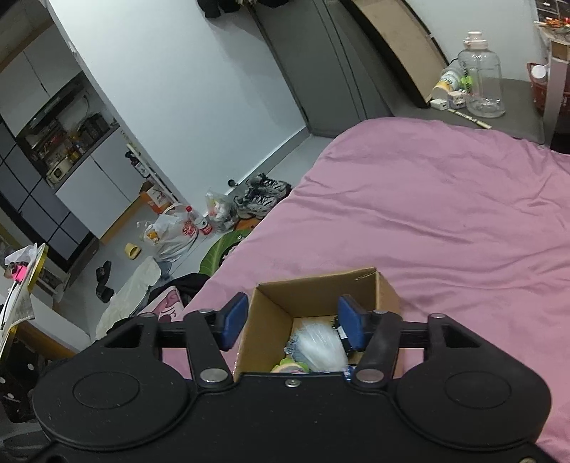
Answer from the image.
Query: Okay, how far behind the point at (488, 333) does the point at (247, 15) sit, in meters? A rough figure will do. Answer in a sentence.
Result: The gap is 0.89 meters.
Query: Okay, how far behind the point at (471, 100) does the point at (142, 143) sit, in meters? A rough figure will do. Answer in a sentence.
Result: The gap is 0.56 meters.
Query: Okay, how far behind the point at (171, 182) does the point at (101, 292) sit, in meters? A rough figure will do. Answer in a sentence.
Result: The gap is 0.19 meters.
